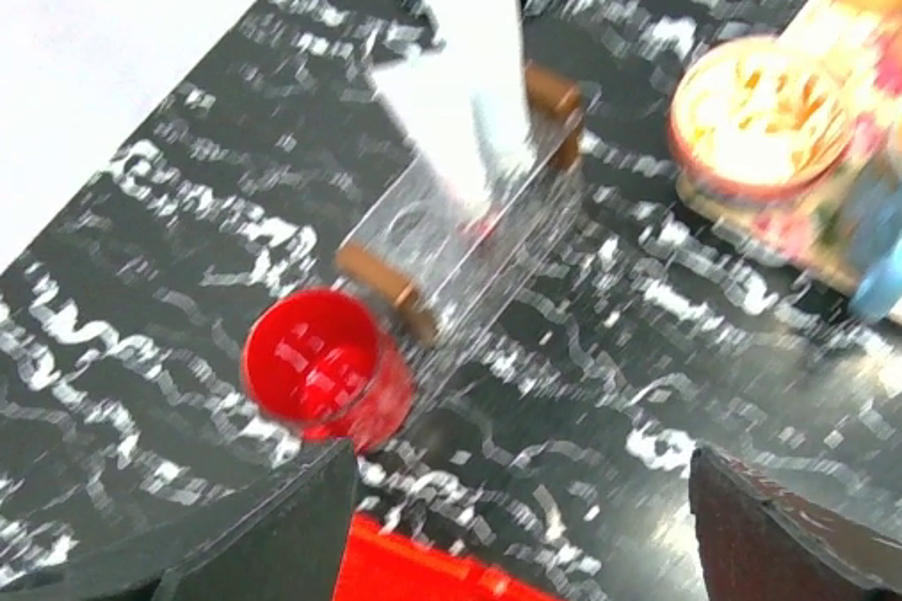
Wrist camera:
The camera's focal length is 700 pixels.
Q: what is distance of the brown handle block at [356, 262] to the camera
A. 1.09 m
B. 1.73 m
C. 0.43 m
D. 0.69 m
A: C. 0.43 m
Q: The brown handle block at [356, 262]: left or right of the hand?
A. left
B. right
A: A. left
Q: What direction, left or right, puts the gripper in line with the red cup?
A. left
B. right
A: A. left
Q: How much farther forward along the gripper's axis is the red cup than the fingertips?
A. 0.38 m
B. 0.63 m
C. 1.04 m
D. 0.23 m
A: D. 0.23 m
